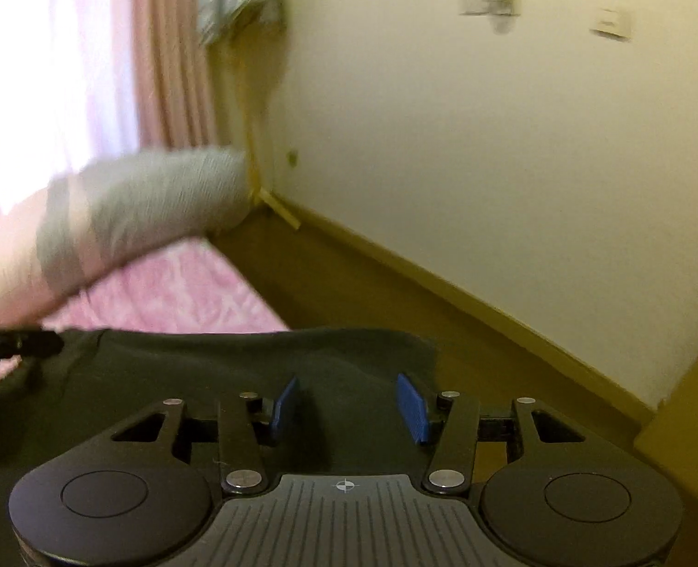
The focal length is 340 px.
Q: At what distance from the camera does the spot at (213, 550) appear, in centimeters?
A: 4
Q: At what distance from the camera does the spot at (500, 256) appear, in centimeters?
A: 103
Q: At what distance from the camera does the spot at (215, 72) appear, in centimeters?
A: 137
